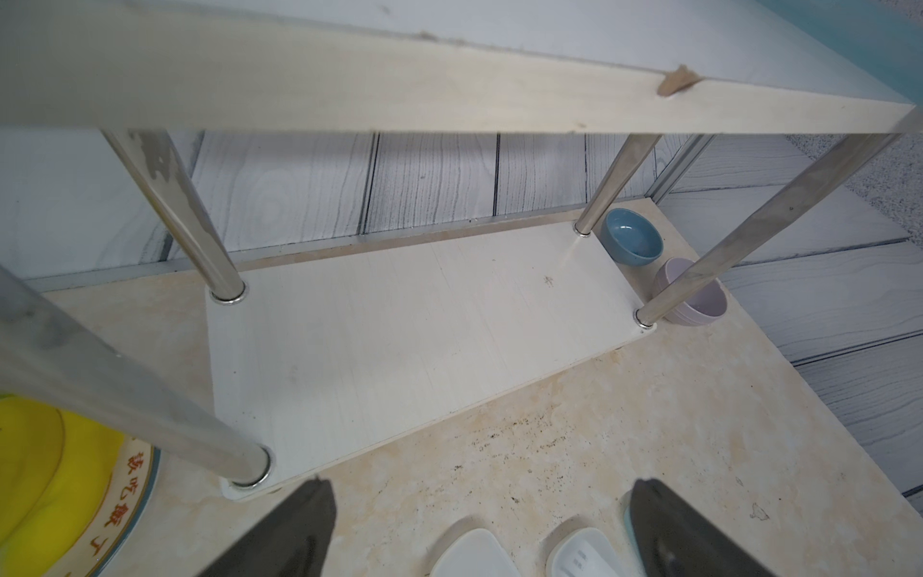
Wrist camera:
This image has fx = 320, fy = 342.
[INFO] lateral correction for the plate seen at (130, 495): Left.
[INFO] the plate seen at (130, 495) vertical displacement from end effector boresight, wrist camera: Down: 15 centimeters.
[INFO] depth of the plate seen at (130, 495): 26 centimeters.
